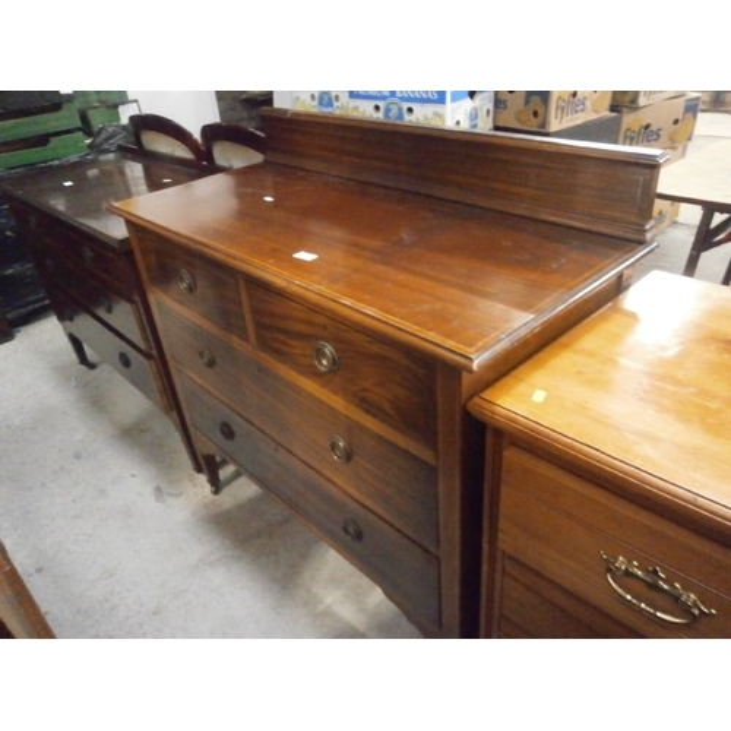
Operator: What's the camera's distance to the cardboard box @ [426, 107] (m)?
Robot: 2.532 m, roughly.
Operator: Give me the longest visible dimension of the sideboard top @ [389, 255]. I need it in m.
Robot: close to 1.047 m
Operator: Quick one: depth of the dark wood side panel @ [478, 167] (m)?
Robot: Around 1.872 m.
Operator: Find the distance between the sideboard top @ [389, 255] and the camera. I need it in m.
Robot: Its depth is about 1.737 m.
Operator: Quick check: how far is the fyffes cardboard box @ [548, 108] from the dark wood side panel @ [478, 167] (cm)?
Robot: Approximately 125.8 cm.
